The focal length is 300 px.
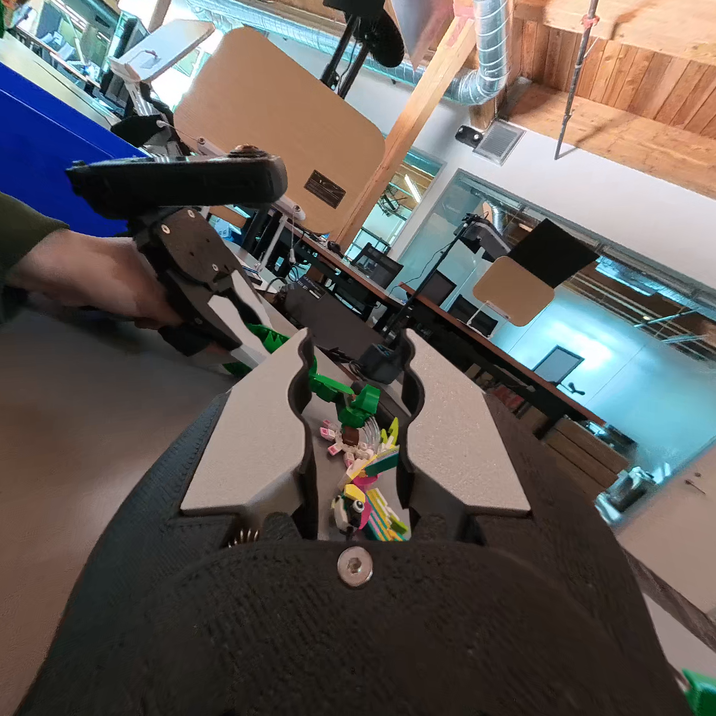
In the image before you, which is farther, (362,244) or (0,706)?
(362,244)

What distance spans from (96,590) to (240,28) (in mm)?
796

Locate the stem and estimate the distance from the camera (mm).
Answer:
(329, 387), 306 mm

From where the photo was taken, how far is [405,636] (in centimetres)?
4.3

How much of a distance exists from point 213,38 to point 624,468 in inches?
329.23

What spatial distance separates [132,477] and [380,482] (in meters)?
0.201

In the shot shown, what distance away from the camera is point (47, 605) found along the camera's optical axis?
4.22 inches

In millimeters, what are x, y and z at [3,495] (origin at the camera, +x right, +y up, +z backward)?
(-147, -57, -125)

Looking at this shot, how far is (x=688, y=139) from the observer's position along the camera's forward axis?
276.8 centimetres

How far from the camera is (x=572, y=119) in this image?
10.361ft

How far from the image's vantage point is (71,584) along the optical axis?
11.5cm

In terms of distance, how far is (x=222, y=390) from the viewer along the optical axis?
26.6 cm

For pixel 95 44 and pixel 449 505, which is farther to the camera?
pixel 95 44

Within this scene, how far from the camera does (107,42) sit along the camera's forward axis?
4.260 meters

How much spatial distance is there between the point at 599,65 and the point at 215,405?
4.399m

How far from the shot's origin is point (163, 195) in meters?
0.183

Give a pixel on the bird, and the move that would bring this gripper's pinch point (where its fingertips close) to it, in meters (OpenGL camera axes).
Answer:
(360, 500), offset (0.002, -0.113, -0.057)

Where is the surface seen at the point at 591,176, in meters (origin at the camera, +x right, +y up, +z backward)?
(2.451, 1.904, -3.152)

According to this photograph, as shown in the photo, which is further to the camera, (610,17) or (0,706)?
(610,17)
